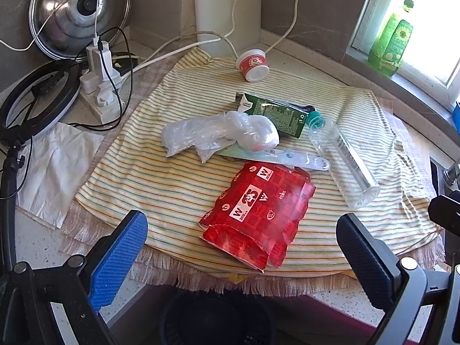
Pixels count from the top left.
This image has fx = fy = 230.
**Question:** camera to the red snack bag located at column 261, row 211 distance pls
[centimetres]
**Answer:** 26.4

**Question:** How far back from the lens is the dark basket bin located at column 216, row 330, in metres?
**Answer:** 0.511

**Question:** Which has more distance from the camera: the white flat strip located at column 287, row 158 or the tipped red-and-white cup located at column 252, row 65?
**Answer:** tipped red-and-white cup

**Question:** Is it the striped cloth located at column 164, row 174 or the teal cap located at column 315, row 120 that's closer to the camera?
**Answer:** striped cloth

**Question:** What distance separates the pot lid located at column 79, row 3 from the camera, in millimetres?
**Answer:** 359

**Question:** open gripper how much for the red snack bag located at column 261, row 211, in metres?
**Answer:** 0.103

